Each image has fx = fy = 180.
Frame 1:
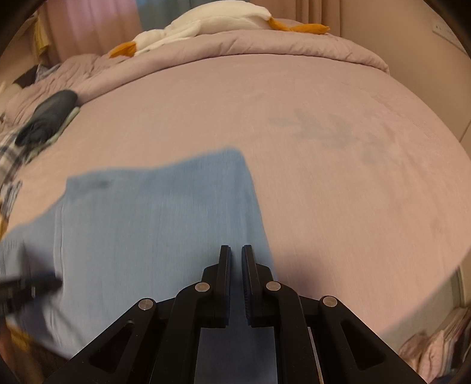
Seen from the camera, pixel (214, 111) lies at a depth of 9.7 in.
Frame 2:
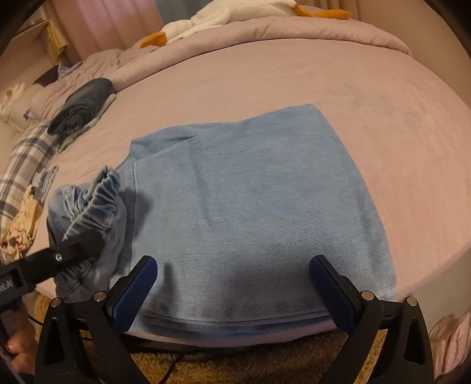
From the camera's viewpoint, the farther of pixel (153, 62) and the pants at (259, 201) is pixel (153, 62).
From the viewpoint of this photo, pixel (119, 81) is 19.4 in away.
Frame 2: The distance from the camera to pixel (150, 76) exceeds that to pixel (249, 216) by 14.1 in.
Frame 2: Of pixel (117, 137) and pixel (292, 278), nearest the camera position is pixel (292, 278).
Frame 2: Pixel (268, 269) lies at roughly 4.4 in from the camera.
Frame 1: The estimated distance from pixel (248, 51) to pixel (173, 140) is 18.5 in.
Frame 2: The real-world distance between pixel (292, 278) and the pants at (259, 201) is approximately 2.5 in.
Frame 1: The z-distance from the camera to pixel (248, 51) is 18.3 in.
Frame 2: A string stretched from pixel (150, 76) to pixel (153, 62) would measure 2.2 in.
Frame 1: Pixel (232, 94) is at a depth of 11.0 in.
